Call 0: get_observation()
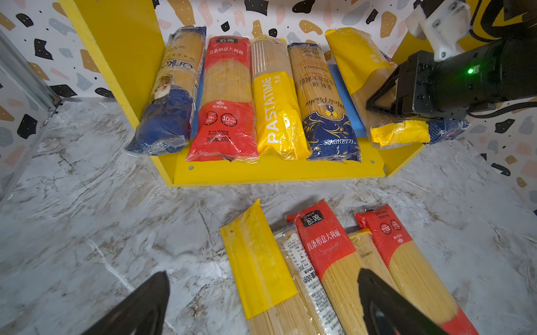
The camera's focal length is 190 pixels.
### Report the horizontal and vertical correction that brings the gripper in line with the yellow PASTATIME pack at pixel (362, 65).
171 millimeters to the right, 102 millimeters up

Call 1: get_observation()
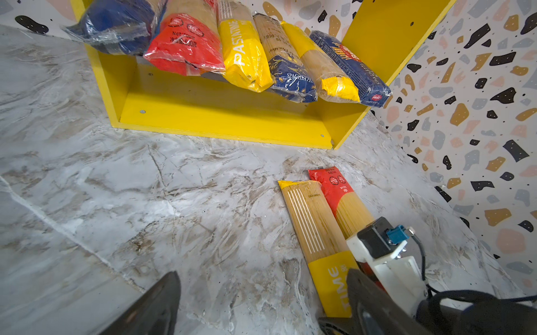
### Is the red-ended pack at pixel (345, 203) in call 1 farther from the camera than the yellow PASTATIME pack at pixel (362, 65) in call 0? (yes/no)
Yes

